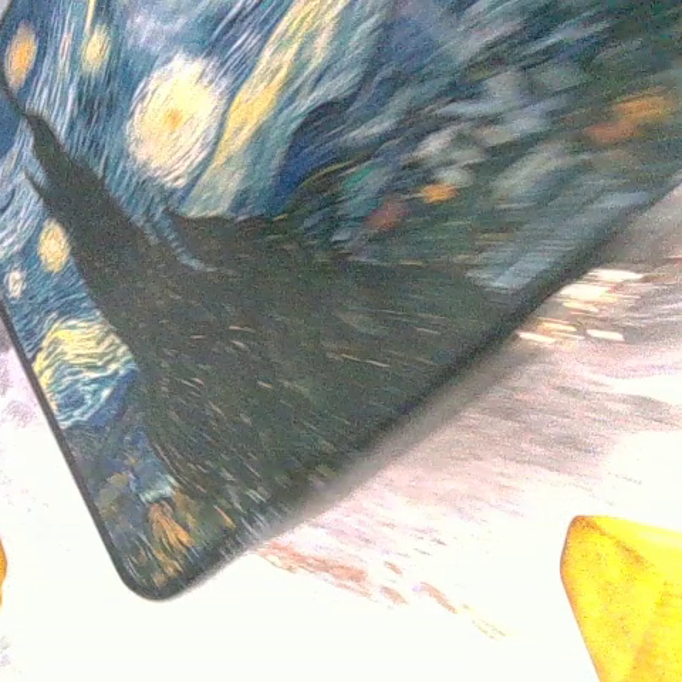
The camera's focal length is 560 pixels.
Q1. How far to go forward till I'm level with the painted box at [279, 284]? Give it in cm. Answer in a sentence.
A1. The forward offset of the painted box at [279, 284] from the gripper's fingertips along the gripper's axis is 4.4 cm.

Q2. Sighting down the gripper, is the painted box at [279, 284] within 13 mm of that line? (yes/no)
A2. no

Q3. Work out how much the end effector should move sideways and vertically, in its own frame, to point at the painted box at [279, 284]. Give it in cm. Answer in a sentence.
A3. In the end effector's frame, pointing the fingers straight at the painted box at [279, 284] calls for a shift of 0.1 cm right and 3.0 cm up.

